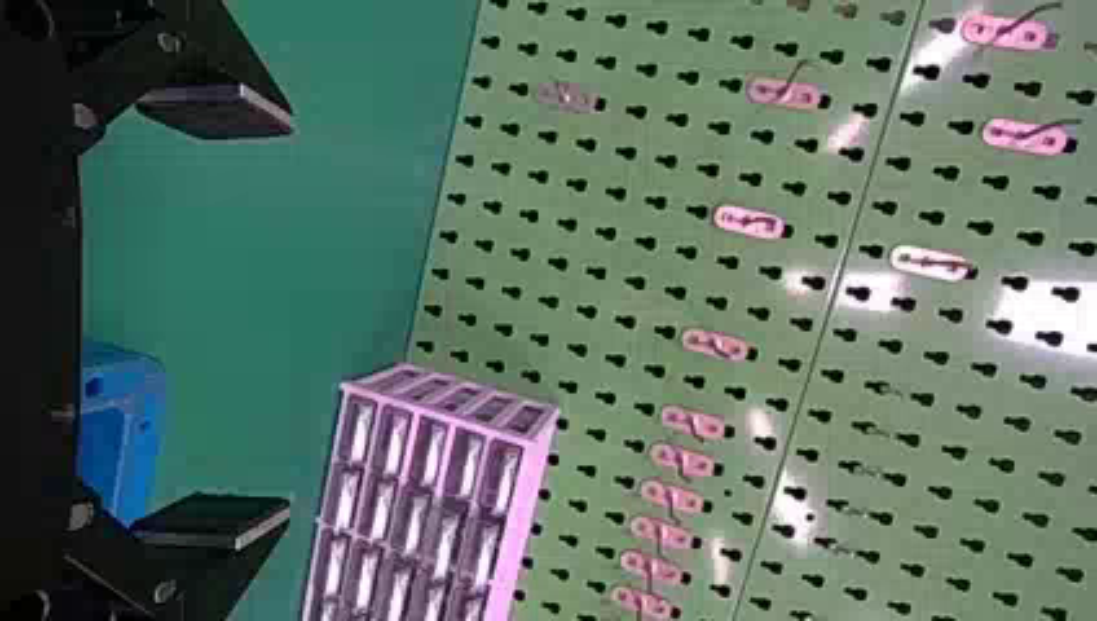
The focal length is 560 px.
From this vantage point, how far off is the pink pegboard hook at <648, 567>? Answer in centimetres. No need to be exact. 72 cm.
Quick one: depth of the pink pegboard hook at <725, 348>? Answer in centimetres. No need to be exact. 67 cm.
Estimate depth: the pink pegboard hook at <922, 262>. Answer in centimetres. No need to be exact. 62 cm.
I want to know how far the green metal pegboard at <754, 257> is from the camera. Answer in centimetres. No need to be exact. 66 cm.
